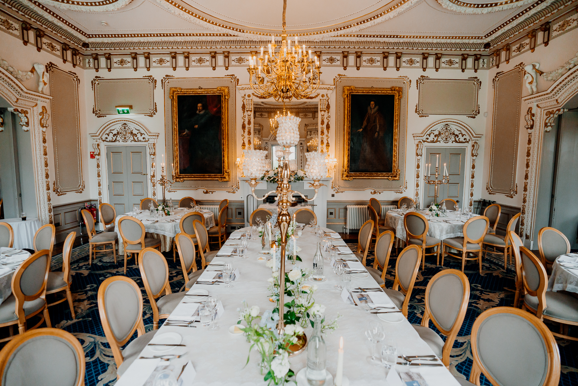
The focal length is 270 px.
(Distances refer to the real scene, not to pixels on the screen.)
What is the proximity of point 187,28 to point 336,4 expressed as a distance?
3322 millimetres

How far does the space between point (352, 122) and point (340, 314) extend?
592 centimetres

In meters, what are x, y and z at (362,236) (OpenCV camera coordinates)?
(1.01, 0.59, 3.69)

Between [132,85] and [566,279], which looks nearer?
[566,279]

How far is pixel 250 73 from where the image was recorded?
363cm

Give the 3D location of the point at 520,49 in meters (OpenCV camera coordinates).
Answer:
(5.16, -3.19, 6.00)

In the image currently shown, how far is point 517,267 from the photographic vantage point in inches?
117

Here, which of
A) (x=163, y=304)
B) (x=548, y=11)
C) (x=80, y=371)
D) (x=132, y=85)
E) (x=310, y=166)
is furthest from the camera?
(x=132, y=85)

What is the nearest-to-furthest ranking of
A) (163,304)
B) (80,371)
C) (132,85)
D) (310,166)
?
(80,371)
(310,166)
(163,304)
(132,85)

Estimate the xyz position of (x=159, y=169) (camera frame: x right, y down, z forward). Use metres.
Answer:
(-3.43, -0.63, 7.12)

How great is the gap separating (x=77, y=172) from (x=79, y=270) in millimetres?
3381

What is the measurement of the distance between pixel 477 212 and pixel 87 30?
1062cm

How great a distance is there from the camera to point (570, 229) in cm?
577

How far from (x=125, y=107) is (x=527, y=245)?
993cm

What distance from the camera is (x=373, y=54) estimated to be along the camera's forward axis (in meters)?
6.83

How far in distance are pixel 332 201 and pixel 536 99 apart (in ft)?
15.7

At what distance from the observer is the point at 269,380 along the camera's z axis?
3.80 ft

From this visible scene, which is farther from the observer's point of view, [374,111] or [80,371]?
[374,111]

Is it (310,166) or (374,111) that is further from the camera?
(374,111)

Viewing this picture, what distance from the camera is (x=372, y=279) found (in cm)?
235

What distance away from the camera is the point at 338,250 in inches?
125

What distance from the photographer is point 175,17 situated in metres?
5.61

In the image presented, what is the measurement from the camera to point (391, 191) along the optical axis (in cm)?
718
